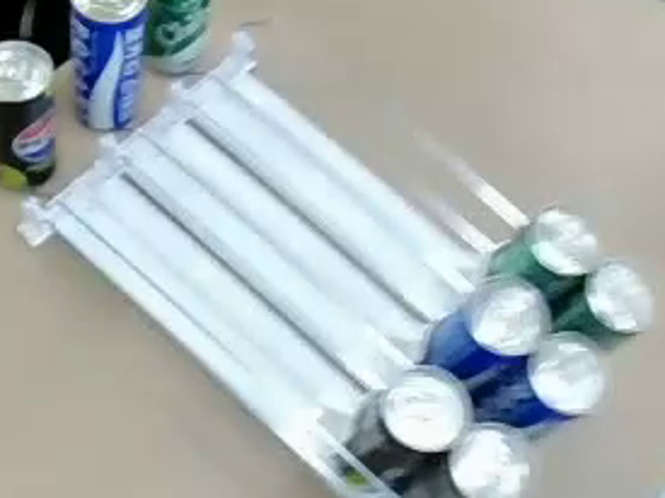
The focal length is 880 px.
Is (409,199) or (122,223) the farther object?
(409,199)

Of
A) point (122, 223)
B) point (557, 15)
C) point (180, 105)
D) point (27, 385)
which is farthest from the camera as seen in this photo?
point (557, 15)

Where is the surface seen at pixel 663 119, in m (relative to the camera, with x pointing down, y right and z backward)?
(-0.135, 0.340, -0.850)

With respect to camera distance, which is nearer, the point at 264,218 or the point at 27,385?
the point at 27,385

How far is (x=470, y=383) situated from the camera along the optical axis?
0.56 metres

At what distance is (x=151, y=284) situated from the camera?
617 millimetres

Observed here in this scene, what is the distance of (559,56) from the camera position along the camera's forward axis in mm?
843

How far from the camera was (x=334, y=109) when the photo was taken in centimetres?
73.5

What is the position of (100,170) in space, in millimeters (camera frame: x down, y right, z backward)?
(-61, -172, -639)

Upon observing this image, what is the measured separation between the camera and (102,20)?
22.12 inches

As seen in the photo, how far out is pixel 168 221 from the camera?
0.64m

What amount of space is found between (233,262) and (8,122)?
0.634 ft

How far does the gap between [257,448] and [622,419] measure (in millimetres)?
306

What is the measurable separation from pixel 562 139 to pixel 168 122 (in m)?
0.36

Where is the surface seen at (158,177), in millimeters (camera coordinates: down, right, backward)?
(-55, -131, -657)

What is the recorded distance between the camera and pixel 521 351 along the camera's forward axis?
51.6 centimetres

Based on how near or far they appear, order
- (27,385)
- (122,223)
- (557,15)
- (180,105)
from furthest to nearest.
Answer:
(557,15), (180,105), (122,223), (27,385)

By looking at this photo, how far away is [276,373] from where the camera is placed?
2.011 ft

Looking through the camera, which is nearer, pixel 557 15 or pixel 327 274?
pixel 327 274

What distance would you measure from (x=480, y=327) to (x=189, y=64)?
0.34m

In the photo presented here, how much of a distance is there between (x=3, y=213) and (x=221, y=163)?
6.78 inches

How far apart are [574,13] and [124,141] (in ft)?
1.64

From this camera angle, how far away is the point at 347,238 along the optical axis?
0.68 meters
